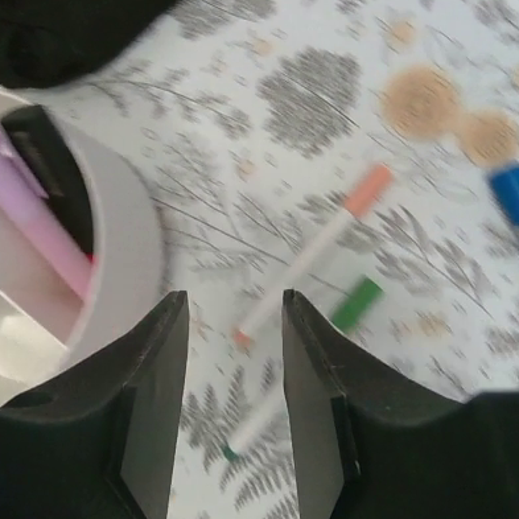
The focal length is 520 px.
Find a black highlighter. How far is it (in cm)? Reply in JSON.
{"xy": [37, 141], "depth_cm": 20.8}
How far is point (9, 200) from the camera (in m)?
0.207
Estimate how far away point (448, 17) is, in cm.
28.0
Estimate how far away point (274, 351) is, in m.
0.285
